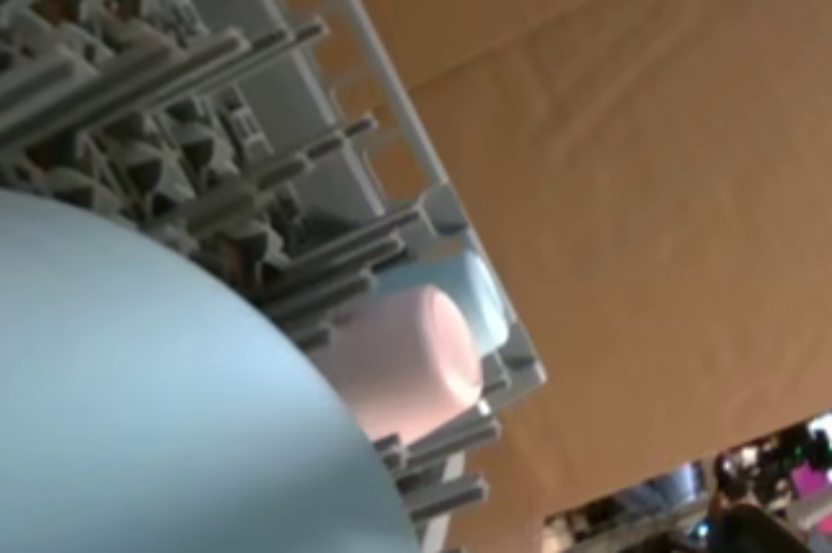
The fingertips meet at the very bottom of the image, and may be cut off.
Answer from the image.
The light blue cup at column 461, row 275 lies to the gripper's left.
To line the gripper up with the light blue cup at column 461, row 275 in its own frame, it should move 3.6cm left and 13.5cm down.
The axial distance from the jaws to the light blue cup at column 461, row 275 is 32.5cm.
